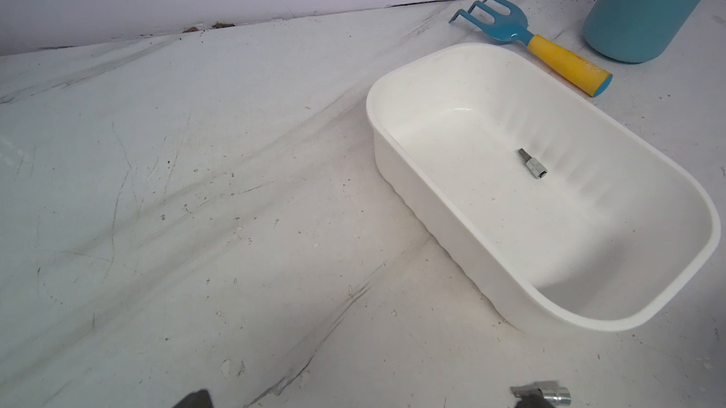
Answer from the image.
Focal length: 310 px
The way the plain white plastic storage box @ (581, 246) must go, vertically in the frame, to land at the yellow handle @ (578, 70) is up.
to get centred horizontally in the frame, the yellow handle @ (578, 70) needs to go left.
The direction the plain white plastic storage box @ (581, 246) must move sideways to be horizontally centred in the image is left.
